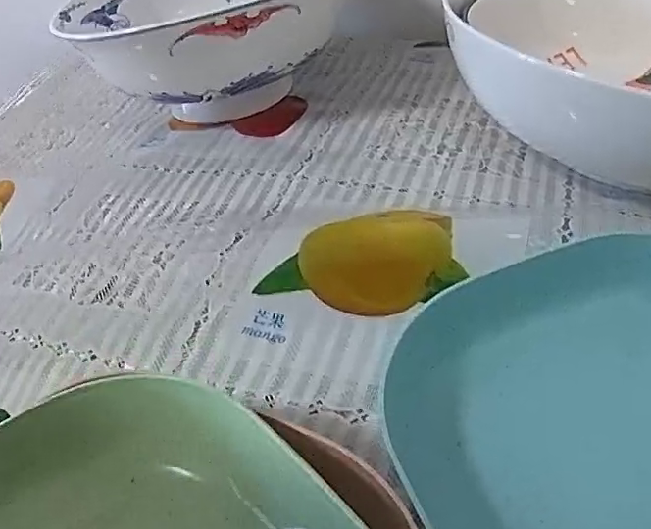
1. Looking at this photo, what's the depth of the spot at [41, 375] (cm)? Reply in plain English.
The spot at [41, 375] appears at a camera distance of 21.6 cm.
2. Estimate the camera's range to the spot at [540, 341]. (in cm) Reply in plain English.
The distance between the lens and the spot at [540, 341] is 18.5 cm.
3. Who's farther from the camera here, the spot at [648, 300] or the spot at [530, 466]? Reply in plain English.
Of the spot at [648, 300] and the spot at [530, 466], the one farther from the camera is the spot at [648, 300].
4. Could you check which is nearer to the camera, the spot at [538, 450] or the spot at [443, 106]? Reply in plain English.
For the spot at [538, 450] versus the spot at [443, 106], closer to the camera is the spot at [538, 450].
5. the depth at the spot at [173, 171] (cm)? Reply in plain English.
From the look of it, the spot at [173, 171] is 30.6 cm from the camera.
